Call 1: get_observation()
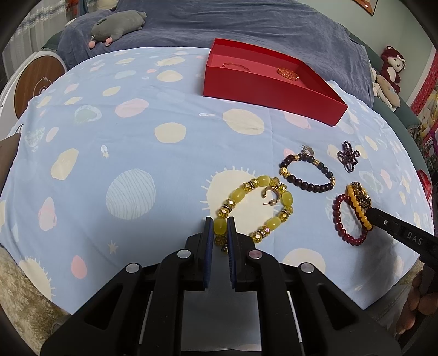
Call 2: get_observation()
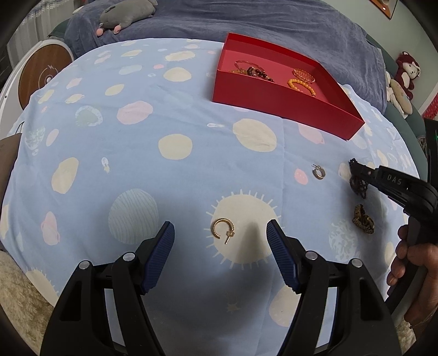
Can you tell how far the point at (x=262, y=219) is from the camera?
14.3 cm
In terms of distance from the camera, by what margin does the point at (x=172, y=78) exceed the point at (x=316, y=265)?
16.1 cm
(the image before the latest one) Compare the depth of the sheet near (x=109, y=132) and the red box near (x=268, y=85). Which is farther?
The red box
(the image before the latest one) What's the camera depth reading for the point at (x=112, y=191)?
12.7 cm
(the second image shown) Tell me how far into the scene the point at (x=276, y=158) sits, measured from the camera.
17.8 cm
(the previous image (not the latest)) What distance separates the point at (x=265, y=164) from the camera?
17.0 cm
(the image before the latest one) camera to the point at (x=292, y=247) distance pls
12.5 cm
